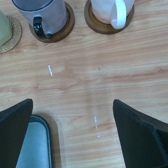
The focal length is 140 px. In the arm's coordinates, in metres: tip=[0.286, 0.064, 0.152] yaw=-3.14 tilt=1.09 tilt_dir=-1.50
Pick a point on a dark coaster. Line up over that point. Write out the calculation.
Dark coaster: at (63, 30)
Where the gripper would land: (84, 109)
Offset right in the picture ≈ -0.044 m
Offset up in the picture ≈ 0.173 m
Picture right, in the arm's axes = (cos(yaw), sin(yaw)) = (cos(-3.14), sin(-3.14)) = (-1.000, -0.002)
Picture up, in the arm's axes = (-sin(yaw), cos(yaw)) = (0.002, -1.000)
Move = offset right * picture right + offset up * picture up = -0.044 * (-1.000, -0.002) + 0.173 * (0.002, -1.000) = (0.044, -0.173) m
Goal = tip + move = (0.286, 0.064) + (0.044, -0.173) = (0.330, -0.109) m
Distance to move = sqrt(0.044^2 + (-0.173)^2) = 0.179 m
Lined up to begin with (within 0.02 m)? 0.179 >= 0.02, so no
